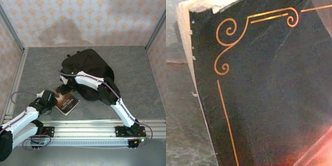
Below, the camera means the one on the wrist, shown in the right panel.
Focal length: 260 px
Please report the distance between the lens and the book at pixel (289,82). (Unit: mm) 92 mm
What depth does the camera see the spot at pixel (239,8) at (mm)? 85 mm
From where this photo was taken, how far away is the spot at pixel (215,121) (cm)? 9 cm
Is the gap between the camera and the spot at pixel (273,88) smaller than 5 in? yes
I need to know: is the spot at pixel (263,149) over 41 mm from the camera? yes
